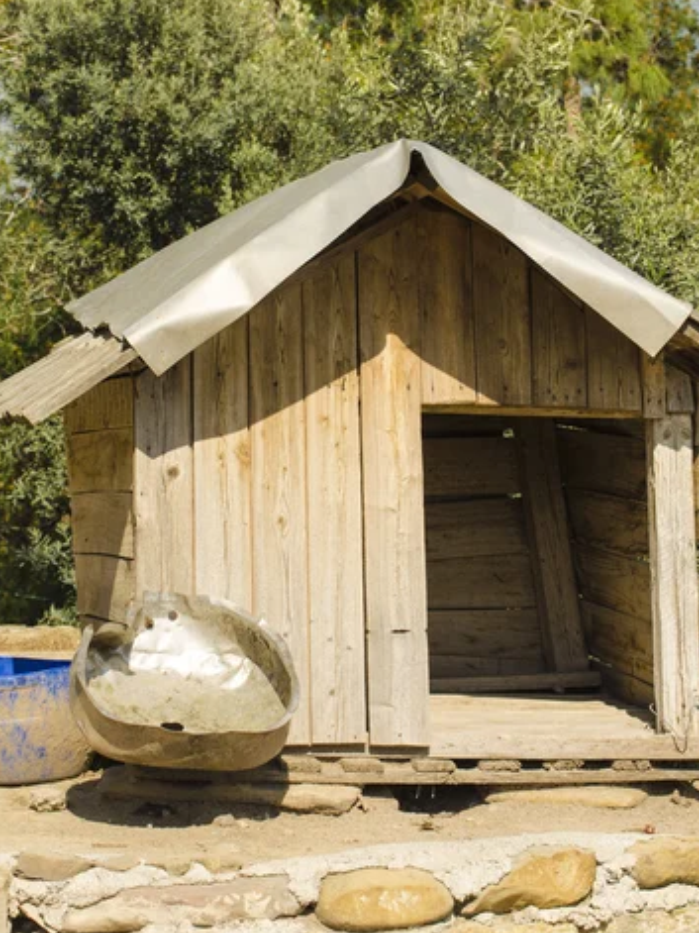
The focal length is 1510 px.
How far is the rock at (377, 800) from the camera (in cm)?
614.8
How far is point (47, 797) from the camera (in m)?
6.01
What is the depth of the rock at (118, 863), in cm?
515.6
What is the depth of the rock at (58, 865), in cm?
512.5
